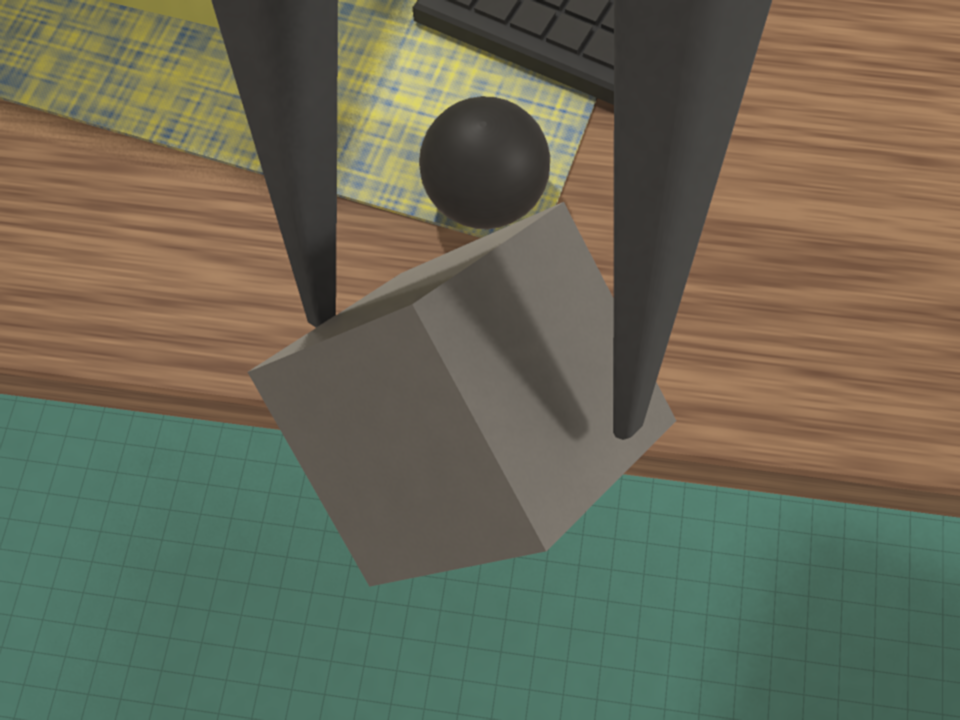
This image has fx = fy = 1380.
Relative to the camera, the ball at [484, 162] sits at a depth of 565 mm.
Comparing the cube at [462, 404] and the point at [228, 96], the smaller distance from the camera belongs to the cube at [462, 404].
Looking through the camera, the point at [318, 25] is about 259 mm away.
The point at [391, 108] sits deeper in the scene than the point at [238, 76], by 384 mm.
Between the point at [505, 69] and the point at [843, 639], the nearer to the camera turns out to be the point at [505, 69].
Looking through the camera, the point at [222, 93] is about 649 mm away.
